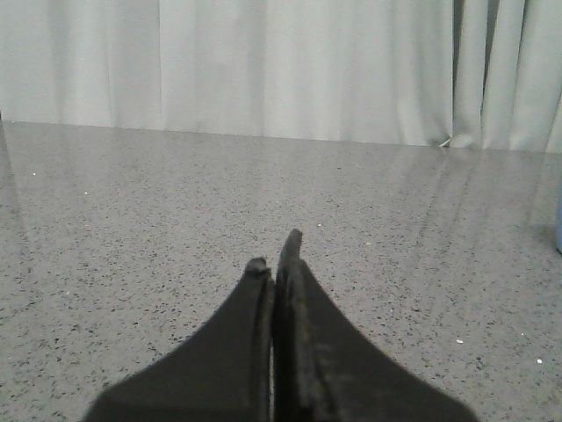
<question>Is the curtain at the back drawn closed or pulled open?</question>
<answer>It is drawn closed across the back.</answer>
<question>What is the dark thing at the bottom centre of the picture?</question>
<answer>It looks like the tip of my own gripper, with its dark fingers pointing forward.</answer>
<question>Is the surface at <363, 143> or the surface at <506, 323> the nearer one? Use a full sentence.</question>
<answer>Comparing how far the surface at <363, 143> and the surface at <506, 323> are from the camera, the nearer is the surface at <506, 323>.</answer>
<question>Work out whether the surface at <538, 239> or the table near <133, 265> is the more distant one. Use a full sentence.</question>
<answer>Checking the surface at <538, 239> against the table near <133, 265>, the farther from the camera turns out to be the surface at <538, 239>.</answer>
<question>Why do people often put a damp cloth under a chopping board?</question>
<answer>It stops the board from sliding around while they cut.</answer>
<question>Of the surface at <514, 255> and the surface at <242, 56>, is the latter farther from the camera?</question>
<answer>Yes</answer>
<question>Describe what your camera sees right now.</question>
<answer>A grey speckled surface fills most of the view, with pale hanging fabric behind it. My dark gripper reaches in from the bottom centre, and part of a blue object shows at the right edge. The middle of the surface looks clear.</answer>
